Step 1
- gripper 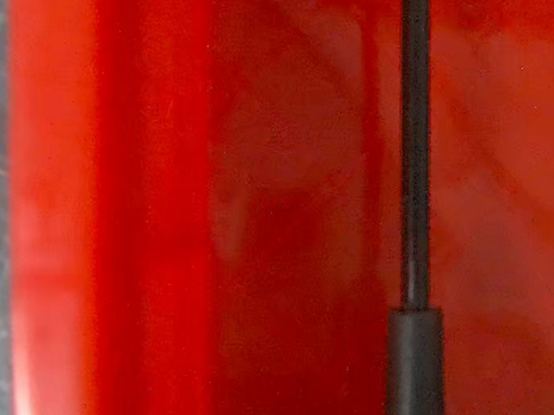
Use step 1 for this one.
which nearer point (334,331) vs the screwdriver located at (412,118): The screwdriver located at (412,118).
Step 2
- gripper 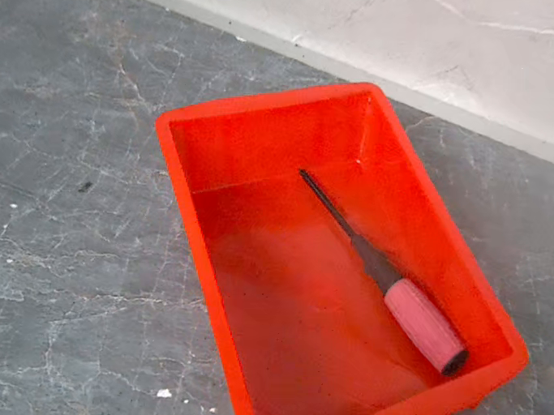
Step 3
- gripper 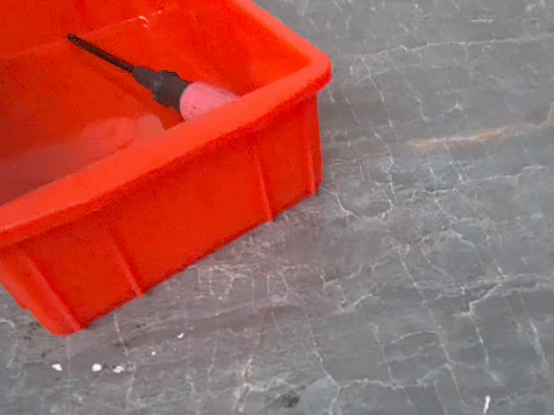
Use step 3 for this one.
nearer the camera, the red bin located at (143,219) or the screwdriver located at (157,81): The red bin.
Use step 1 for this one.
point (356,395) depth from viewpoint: 10 centimeters.
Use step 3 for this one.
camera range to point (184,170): 20 centimeters.
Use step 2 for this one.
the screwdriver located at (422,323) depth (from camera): 28 centimeters.
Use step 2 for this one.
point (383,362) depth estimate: 29 centimeters.
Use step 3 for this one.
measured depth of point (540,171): 24 centimeters.
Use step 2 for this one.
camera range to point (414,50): 43 centimeters.
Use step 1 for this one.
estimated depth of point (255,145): 11 centimeters.
